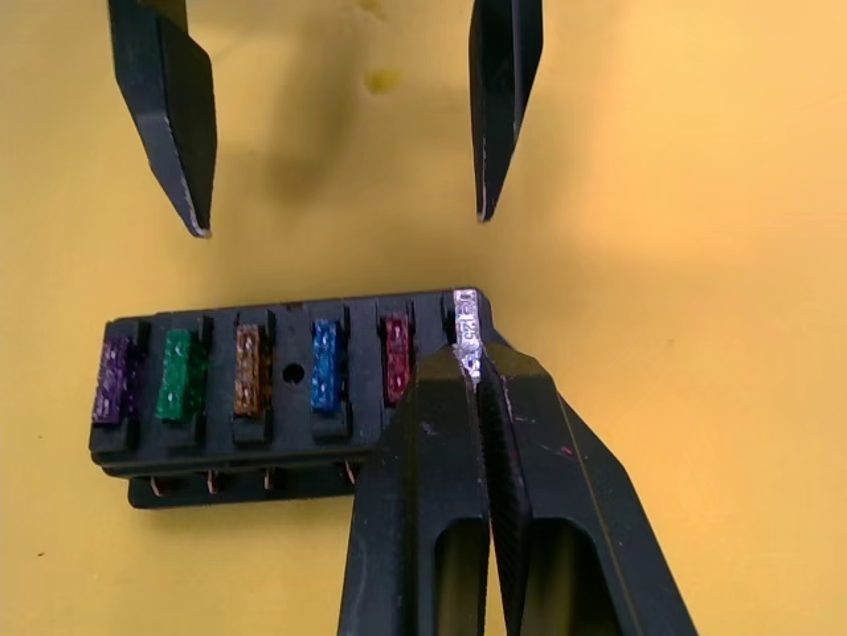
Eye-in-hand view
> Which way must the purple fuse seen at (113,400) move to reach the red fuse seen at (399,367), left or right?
Right
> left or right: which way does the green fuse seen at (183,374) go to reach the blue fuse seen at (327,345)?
Right
